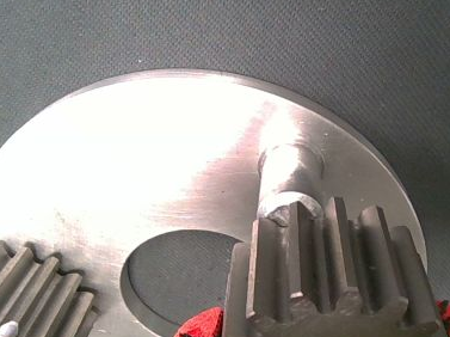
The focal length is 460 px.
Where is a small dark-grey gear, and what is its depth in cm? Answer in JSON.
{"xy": [334, 331], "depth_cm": 7.5}
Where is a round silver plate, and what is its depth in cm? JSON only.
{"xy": [143, 155], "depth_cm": 11.8}
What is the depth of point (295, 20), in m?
0.11
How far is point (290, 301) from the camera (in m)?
0.07
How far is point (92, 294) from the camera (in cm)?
13.9
